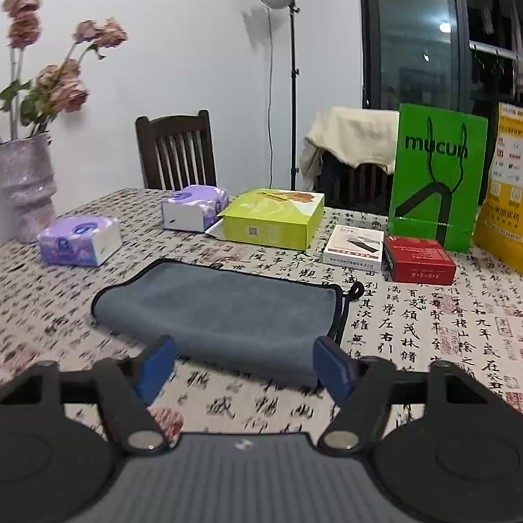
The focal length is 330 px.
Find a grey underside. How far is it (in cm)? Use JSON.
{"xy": [260, 325], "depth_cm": 35.7}
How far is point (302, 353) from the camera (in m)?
0.31
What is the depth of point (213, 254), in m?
0.58
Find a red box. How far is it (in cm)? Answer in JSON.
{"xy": [419, 260], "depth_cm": 46.9}
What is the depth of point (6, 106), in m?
0.46
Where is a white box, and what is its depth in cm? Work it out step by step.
Position in the image: (357, 248)
Endpoints: (327, 243), (382, 251)
Size in the image = √((382 − 327)² + (251 − 243)²) = 56 px
Real size ≈ 9.5 cm
Distance = focal length × real size ÷ size in the image = 330 × 9.5 ÷ 56 = 56.0 cm
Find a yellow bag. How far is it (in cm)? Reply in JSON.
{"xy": [521, 222], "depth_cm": 46.0}
